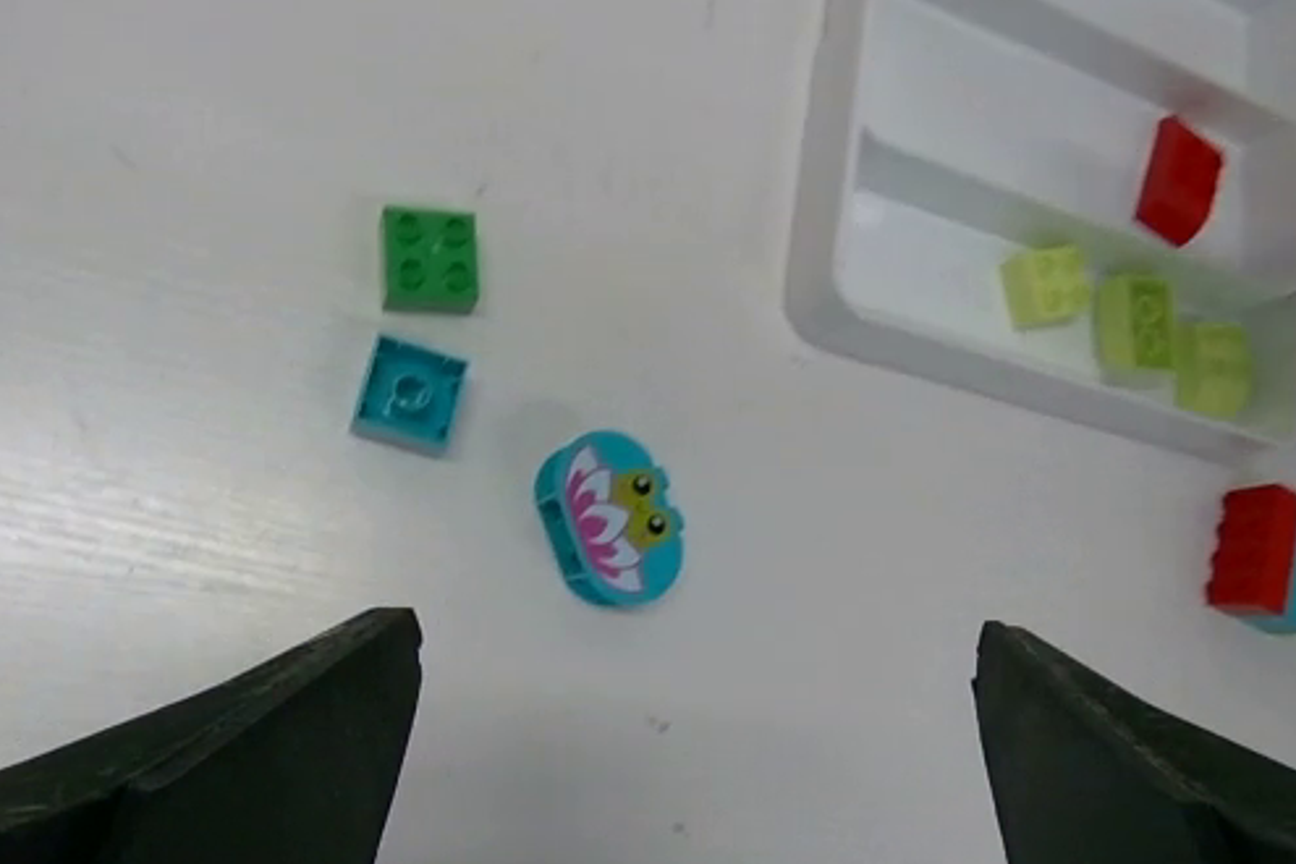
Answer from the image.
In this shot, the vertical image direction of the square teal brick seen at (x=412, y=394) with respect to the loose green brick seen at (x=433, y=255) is down.
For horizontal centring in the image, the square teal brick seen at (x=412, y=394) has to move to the right.
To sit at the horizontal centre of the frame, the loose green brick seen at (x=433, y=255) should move right.
